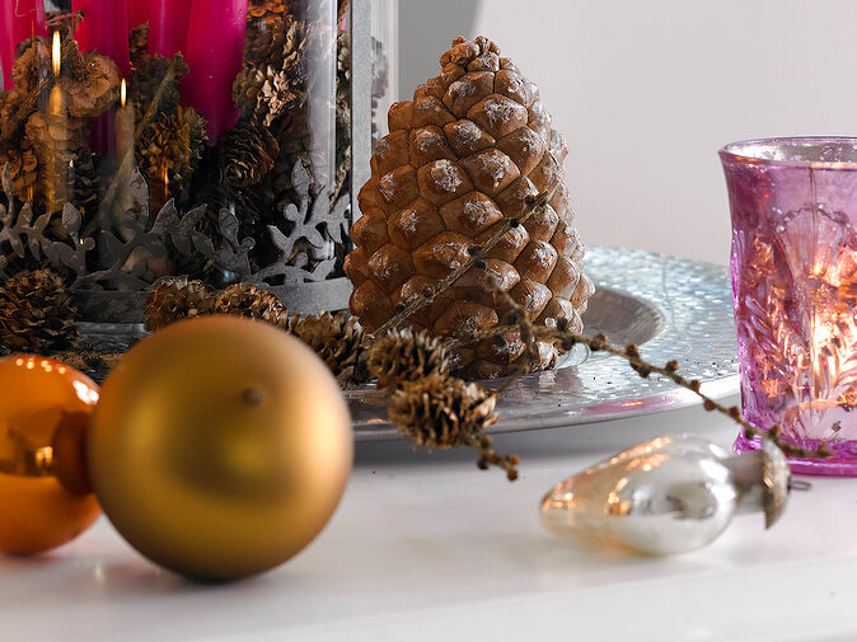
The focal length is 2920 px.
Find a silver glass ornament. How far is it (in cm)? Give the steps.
Position in the image: (665, 497)
Edge pixels: (539, 516), (788, 477)
Span in pixels = √((788 − 539)² + (516 − 477)²) = 252 px
Physical span ≈ 7.5 cm
Depth = focal length × physical span ÷ span in pixels = 2920 × 7.5 ÷ 252 = 86.9 cm
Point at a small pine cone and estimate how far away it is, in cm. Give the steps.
Position in the image: (440, 409)
Edge pixels: (387, 411), (495, 409)
Span in pixels = √((495 − 387)² + (411 − 409)²) = 108 px
Physical span ≈ 3.4 cm
Depth = focal length × physical span ÷ span in pixels = 2920 × 3.4 ÷ 108 = 91.9 cm
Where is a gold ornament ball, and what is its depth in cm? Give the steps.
Position in the image: (220, 448)
Edge pixels: (104, 509), (335, 380)
Span in pixels = √((335 − 104)² + (509 − 380)²) = 265 px
Physical span ≈ 7.5 cm
Depth = focal length × physical span ÷ span in pixels = 2920 × 7.5 ÷ 265 = 82.6 cm
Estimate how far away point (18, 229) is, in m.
1.034
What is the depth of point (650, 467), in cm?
86.2
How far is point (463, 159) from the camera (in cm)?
100.4
